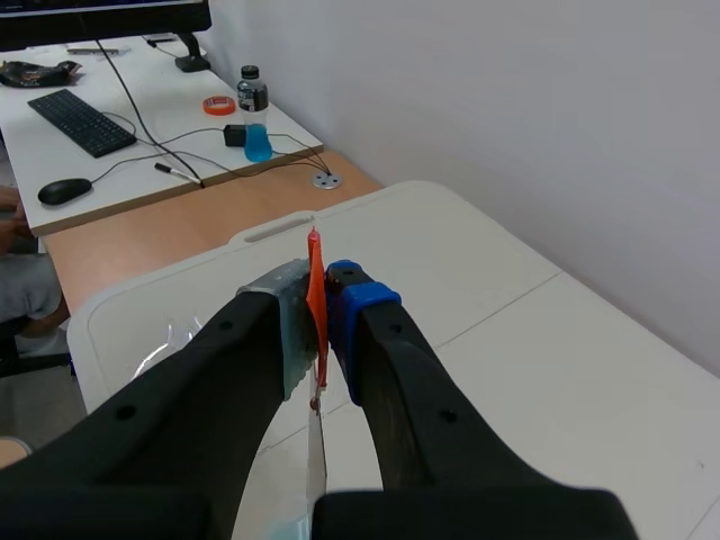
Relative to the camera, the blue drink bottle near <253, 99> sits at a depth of 990 mm.
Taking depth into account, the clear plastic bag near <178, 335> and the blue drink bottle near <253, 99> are 696 mm apart.
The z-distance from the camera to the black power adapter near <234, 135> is 1112 mm.
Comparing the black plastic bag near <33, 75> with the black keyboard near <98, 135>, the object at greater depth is the black plastic bag.
